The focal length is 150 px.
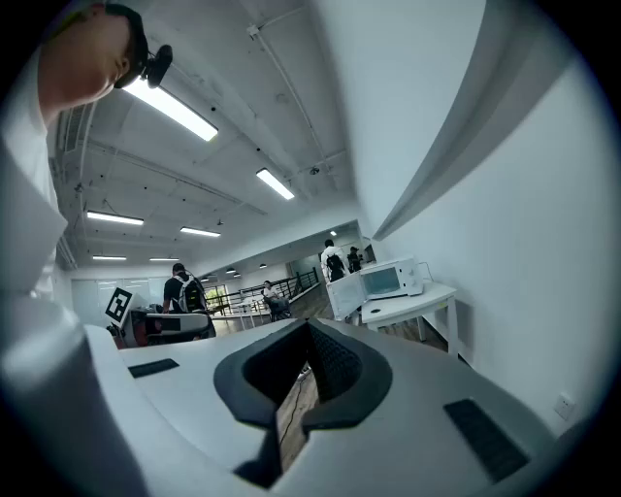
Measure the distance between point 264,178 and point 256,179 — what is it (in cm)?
99.1

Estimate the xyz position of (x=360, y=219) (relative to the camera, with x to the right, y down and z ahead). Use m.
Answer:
(1.362, -0.757, 3.884)

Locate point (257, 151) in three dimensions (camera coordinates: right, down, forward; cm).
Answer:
(-98.9, -176.7, 234.3)

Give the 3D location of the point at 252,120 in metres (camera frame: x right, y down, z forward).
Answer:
(-0.825, -1.792, 1.608)

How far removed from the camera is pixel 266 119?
66.47 inches

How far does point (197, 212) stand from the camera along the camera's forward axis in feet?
12.07

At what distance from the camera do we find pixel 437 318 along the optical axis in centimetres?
118.9

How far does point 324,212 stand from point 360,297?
344.5cm

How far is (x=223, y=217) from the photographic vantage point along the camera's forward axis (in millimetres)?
4516

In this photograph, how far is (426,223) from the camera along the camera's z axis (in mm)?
1018

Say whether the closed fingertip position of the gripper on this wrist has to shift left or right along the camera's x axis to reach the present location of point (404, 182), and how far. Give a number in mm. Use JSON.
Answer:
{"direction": "right", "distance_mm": 662}

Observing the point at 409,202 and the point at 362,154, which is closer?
the point at 409,202

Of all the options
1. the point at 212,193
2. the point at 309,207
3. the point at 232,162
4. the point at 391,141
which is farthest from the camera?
the point at 309,207

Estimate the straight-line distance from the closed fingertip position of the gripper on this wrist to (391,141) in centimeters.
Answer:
117.2

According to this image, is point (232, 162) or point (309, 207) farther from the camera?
point (309, 207)

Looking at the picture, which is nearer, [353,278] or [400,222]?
[353,278]

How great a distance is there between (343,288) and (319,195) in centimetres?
379.2

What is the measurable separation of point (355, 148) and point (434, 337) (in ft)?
8.53

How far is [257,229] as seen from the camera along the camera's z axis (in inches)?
192.43

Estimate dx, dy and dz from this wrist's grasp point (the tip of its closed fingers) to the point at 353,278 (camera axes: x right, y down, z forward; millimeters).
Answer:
(335, 185, 982)

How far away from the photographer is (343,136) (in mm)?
2084

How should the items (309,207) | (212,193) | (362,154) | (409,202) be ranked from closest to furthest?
(409,202) < (362,154) < (212,193) < (309,207)

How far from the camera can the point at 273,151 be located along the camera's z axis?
2.27 meters

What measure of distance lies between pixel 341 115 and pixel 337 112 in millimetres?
83

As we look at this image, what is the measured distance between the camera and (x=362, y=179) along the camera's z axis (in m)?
2.20

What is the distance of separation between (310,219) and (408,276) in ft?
12.07

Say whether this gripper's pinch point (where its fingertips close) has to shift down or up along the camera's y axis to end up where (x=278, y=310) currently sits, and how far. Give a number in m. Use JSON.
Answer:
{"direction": "down", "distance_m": 1.715}
